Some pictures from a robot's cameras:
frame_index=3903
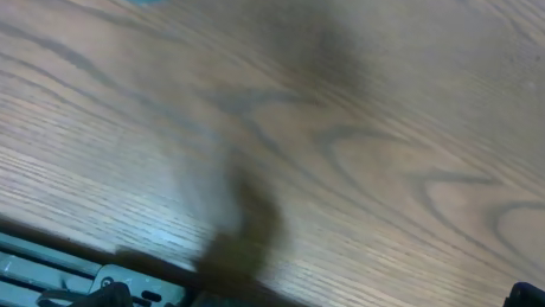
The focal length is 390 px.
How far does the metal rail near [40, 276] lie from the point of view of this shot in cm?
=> 31.3 cm
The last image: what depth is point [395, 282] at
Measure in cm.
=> 36.7 cm
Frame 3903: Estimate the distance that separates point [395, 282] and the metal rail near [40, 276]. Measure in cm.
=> 30.7 cm
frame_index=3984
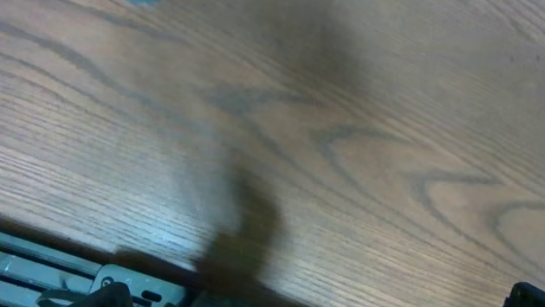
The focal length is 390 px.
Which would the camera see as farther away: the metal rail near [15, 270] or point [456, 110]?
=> Point [456, 110]
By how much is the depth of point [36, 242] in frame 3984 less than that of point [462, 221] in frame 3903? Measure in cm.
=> 5.1 cm
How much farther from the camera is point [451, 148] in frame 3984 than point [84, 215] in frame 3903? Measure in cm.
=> 5.3 cm
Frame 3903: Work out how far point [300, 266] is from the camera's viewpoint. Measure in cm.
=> 35.7 cm
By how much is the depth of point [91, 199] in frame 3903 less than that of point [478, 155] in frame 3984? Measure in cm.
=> 5.4 cm
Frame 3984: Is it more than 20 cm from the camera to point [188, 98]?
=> Yes
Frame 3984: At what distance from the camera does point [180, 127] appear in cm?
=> 36.1 cm
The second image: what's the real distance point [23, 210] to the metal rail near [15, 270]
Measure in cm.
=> 5.0 cm
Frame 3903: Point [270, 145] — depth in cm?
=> 37.0 cm
